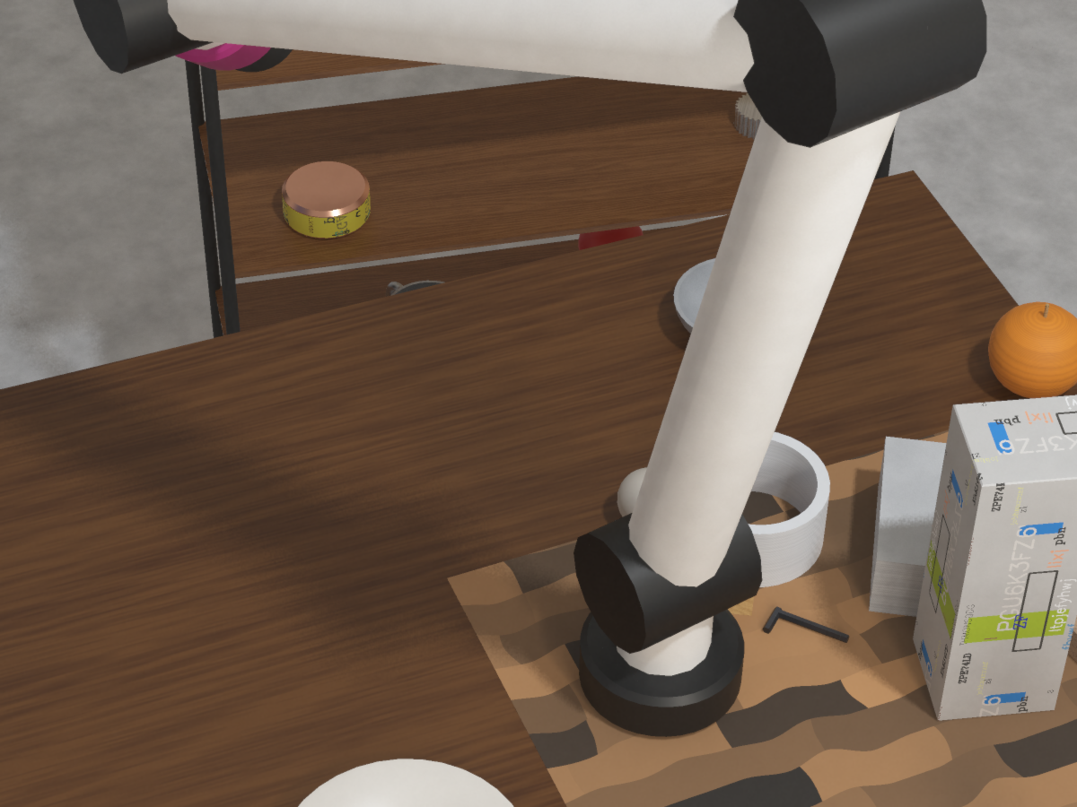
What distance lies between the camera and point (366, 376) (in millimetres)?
1715

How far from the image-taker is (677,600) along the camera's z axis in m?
1.423

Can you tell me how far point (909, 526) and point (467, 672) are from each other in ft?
0.930

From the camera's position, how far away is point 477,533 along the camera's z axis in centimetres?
161.2

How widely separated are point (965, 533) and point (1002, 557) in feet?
0.080

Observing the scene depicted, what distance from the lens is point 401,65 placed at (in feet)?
7.575

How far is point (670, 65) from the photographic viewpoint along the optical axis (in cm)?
112.8

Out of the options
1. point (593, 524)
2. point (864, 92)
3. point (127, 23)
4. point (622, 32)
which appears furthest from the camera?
point (593, 524)

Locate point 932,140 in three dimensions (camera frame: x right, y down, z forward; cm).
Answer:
(51.5, -34.4, 333.2)

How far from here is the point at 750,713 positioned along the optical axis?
59.37 inches

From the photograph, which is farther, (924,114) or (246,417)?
(924,114)

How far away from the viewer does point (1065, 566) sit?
1422 millimetres

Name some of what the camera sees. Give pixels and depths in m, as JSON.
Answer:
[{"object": "box", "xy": [1002, 559], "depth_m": 1.412}]

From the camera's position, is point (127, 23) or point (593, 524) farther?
point (593, 524)

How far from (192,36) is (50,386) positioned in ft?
1.478

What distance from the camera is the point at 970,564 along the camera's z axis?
1.411 meters

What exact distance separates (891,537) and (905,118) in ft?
6.203

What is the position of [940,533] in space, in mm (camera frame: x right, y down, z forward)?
(230, 74, 1465)
